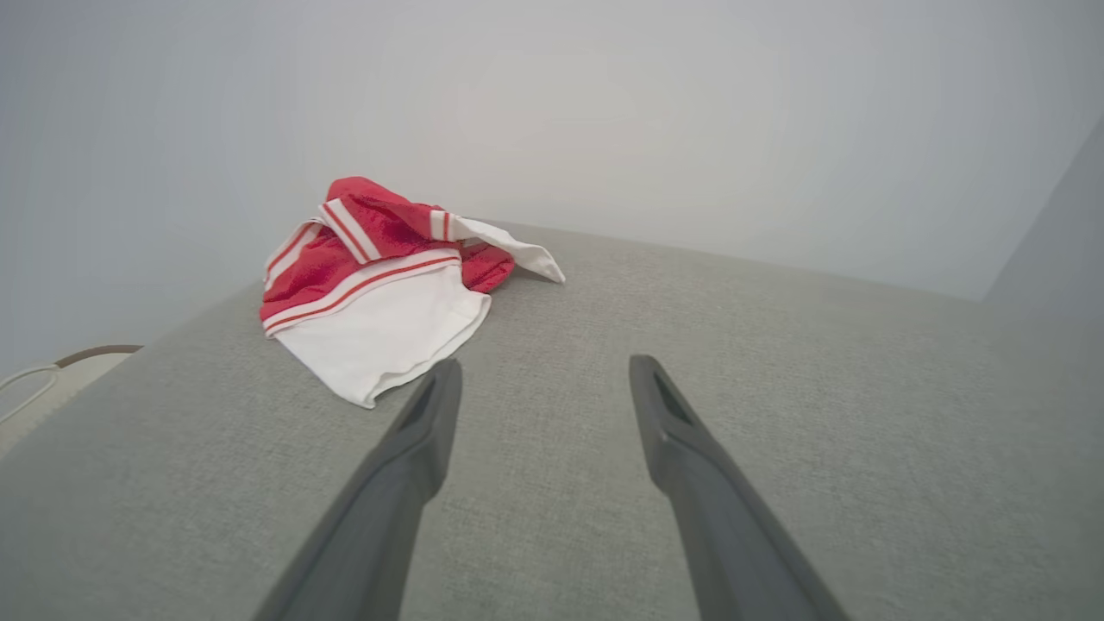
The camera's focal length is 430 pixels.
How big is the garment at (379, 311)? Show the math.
Real span ≈ 15.3 cm
Edges: (321, 380), (461, 216)
Span in pixels = √((461 - 321)² + (380 - 216)²) = 216 px
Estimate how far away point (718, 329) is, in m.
0.342
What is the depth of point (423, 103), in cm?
64.3
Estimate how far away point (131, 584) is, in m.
0.194
